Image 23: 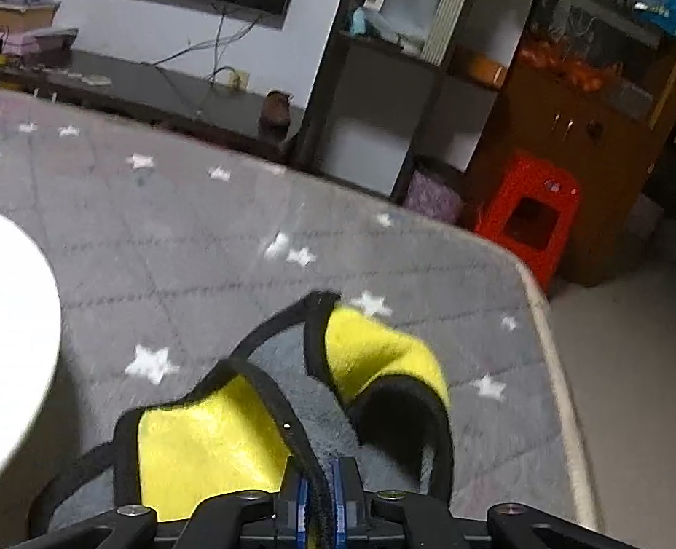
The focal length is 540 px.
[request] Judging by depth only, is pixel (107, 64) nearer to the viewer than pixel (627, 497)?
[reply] Nope.
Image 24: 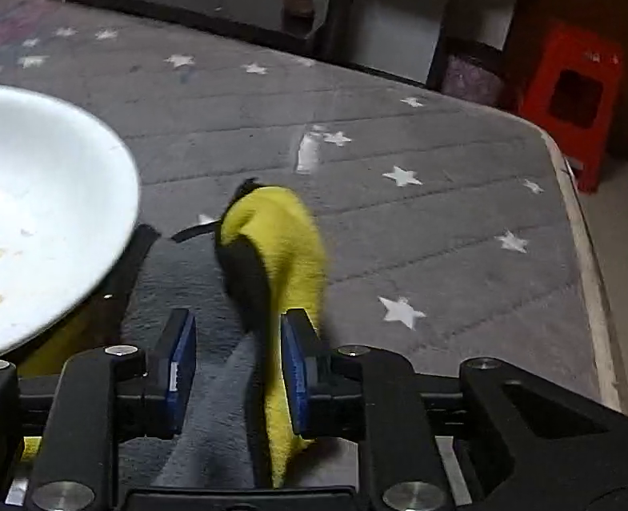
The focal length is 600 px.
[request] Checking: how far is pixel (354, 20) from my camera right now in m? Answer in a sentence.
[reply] The distance between the camera and pixel (354, 20) comes out to 2.13 metres.
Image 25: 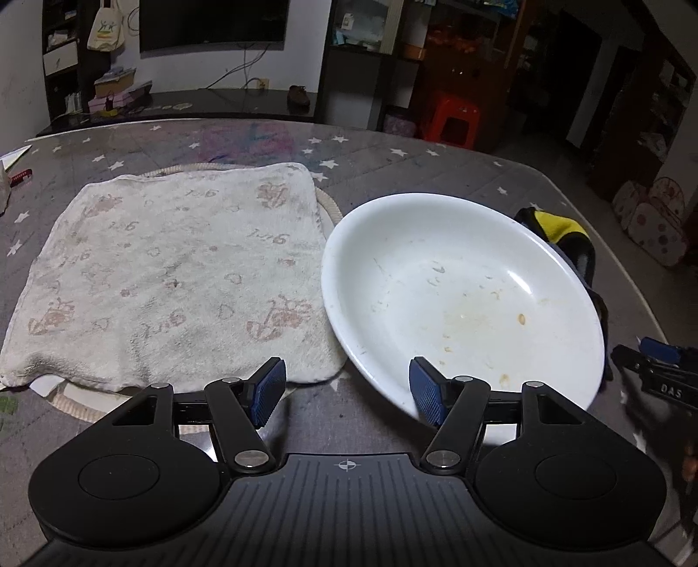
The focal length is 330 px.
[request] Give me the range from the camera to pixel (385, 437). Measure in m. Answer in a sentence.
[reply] The distance between the camera and pixel (385, 437) comes out to 0.17 metres.
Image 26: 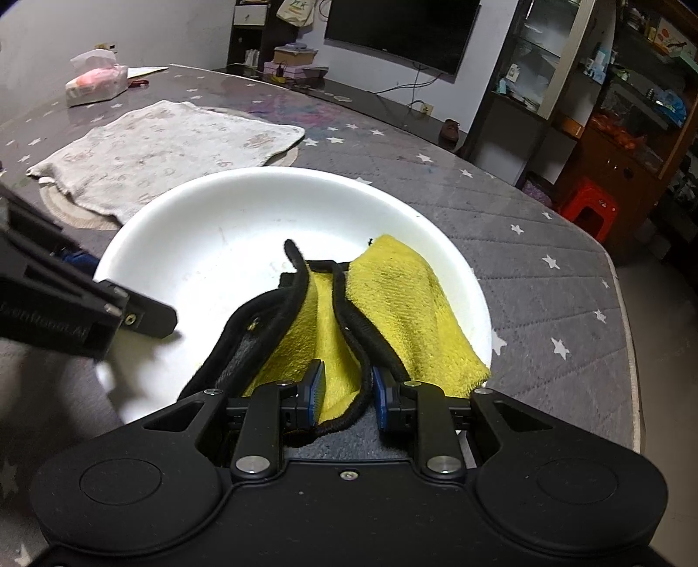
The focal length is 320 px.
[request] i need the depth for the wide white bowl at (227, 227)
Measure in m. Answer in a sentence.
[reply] In camera coordinates, the wide white bowl at (227, 227) has a depth of 0.22 metres.
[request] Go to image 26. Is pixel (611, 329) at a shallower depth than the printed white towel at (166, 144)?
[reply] Yep.
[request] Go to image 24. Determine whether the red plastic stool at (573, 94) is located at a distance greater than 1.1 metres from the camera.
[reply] Yep.
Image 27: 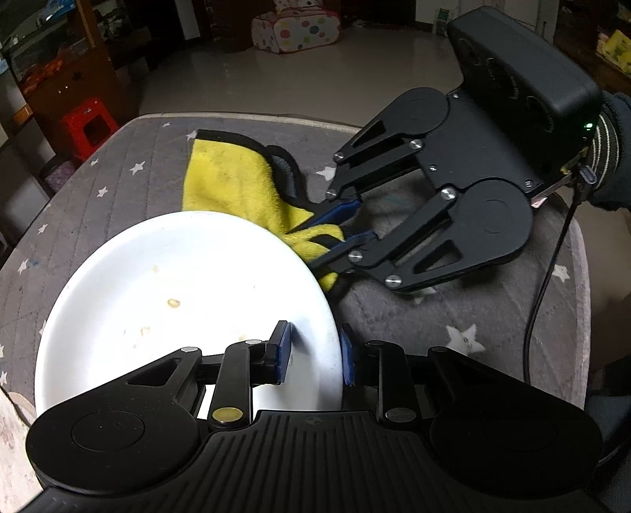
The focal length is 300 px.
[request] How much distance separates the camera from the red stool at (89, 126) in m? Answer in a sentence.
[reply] The range from the camera to the red stool at (89, 126) is 1.31 metres.
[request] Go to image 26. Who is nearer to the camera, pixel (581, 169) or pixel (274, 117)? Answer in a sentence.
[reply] Comparing how far pixel (581, 169) and pixel (274, 117) are from the camera, the nearer is pixel (274, 117).
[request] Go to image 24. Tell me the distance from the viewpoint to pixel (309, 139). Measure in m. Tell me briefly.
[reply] From the lens, pixel (309, 139) is about 0.42 metres away.
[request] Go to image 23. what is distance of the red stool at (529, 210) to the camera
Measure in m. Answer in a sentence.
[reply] The camera sees the red stool at (529, 210) at a depth of 1.95 metres.
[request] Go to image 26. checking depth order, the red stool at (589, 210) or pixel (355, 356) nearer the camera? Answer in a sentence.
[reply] Of the red stool at (589, 210) and pixel (355, 356), the one in front from the camera's view is pixel (355, 356).
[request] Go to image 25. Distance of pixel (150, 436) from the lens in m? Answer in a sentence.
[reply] The estimated depth of pixel (150, 436) from the camera is 0.06 metres.
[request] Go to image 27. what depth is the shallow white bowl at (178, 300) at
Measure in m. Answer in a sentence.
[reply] The shallow white bowl at (178, 300) is at a depth of 0.19 metres.
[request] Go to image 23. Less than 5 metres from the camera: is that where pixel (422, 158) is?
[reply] Yep.
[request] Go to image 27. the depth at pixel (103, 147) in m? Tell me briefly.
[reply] The range from the camera to pixel (103, 147) is 0.39 metres.
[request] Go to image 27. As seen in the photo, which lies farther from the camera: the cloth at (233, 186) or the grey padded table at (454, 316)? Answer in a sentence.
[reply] Of the cloth at (233, 186) and the grey padded table at (454, 316), the one with the larger depth is the cloth.
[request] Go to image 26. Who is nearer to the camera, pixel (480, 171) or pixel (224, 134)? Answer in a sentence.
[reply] When pixel (480, 171) and pixel (224, 134) are compared by distance to the camera, the closer is pixel (224, 134).
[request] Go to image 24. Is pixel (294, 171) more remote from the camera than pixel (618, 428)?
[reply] Yep.
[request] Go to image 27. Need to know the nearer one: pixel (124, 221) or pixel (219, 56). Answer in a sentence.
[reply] Of pixel (219, 56) and pixel (124, 221), the one nearer the lens is pixel (124, 221).
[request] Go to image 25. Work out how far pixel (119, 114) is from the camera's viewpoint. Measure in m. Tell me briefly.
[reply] The depth of pixel (119, 114) is 1.43 metres.
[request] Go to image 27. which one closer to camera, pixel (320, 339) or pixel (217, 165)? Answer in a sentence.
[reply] Pixel (320, 339) and pixel (217, 165) differ in depth, and the closer of them is pixel (320, 339).
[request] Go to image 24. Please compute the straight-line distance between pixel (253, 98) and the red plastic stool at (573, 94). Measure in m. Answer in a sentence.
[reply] Measured point to point, pixel (253, 98) and the red plastic stool at (573, 94) are 1.77 metres apart.
